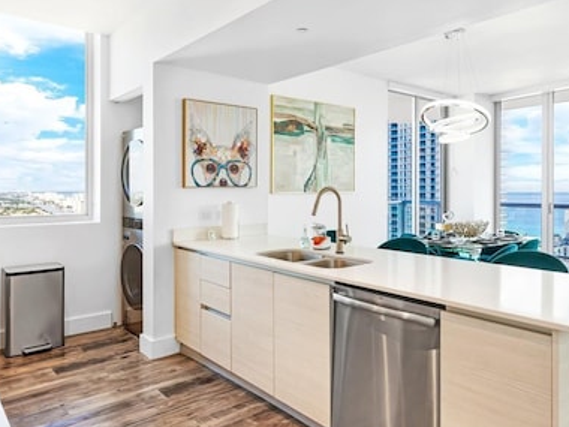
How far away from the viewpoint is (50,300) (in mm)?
3560

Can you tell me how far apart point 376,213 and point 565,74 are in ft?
9.45

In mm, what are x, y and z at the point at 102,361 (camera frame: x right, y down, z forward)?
(-1332, 1074, 3359)

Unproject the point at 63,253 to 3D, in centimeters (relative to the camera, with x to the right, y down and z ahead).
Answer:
(-189, 34, 385)

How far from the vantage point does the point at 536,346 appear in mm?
1517

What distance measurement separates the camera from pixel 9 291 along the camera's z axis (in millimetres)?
3387

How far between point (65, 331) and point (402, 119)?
4674mm

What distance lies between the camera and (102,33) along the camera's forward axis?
3942 millimetres

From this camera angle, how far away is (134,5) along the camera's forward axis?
10.9ft

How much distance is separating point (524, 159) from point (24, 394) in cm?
660

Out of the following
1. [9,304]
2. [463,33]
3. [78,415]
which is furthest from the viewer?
[463,33]

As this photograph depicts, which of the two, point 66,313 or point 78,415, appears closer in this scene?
point 78,415

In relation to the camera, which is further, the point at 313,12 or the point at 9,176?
the point at 9,176

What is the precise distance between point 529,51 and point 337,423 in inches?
169

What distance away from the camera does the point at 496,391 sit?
164cm

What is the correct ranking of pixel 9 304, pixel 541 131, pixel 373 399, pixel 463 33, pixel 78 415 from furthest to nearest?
1. pixel 541 131
2. pixel 463 33
3. pixel 9 304
4. pixel 78 415
5. pixel 373 399

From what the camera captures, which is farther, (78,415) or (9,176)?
(9,176)

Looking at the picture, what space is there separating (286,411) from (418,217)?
13.8 ft

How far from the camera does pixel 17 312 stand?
3.41 m

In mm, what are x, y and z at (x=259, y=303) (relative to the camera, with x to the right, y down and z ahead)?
(-146, 511, 2663)

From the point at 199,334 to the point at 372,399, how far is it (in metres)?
1.52

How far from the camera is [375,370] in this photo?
6.69 feet

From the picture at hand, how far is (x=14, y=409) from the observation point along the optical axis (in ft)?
8.67
